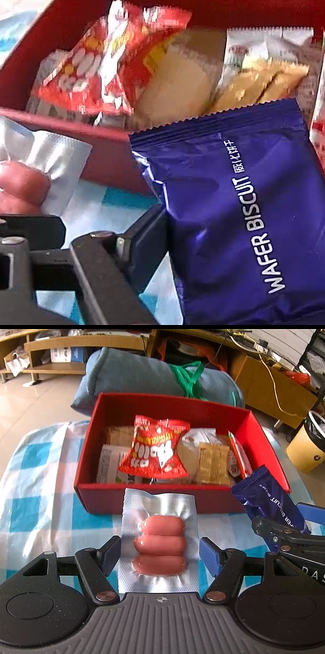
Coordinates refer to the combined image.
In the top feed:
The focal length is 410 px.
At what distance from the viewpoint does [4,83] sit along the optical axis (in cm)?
28.7

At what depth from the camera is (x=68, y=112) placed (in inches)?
10.29

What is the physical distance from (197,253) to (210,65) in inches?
6.87

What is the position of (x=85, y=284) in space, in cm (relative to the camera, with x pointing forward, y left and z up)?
(7.9, 1.6, -2.4)

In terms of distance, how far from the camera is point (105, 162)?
25.7cm

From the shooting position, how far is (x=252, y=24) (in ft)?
1.090

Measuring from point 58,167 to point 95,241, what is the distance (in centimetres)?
11.0

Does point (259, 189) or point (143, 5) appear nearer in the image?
point (259, 189)

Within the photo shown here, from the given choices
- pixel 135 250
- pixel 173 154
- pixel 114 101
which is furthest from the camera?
pixel 114 101

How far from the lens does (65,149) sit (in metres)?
0.205

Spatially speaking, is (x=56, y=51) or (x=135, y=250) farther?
(x=56, y=51)

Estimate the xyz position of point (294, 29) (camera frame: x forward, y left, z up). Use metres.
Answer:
(0.310, -0.106, 0.110)

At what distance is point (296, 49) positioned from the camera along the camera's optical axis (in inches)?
11.18

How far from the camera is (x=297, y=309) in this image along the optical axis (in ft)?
0.381

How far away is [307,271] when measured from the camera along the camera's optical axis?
0.398ft

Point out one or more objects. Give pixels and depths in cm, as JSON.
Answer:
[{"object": "glossy purple foil snack packet", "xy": [255, 210], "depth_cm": 13.6}]

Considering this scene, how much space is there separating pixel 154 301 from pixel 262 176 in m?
0.134

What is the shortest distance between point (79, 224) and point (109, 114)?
8.2cm
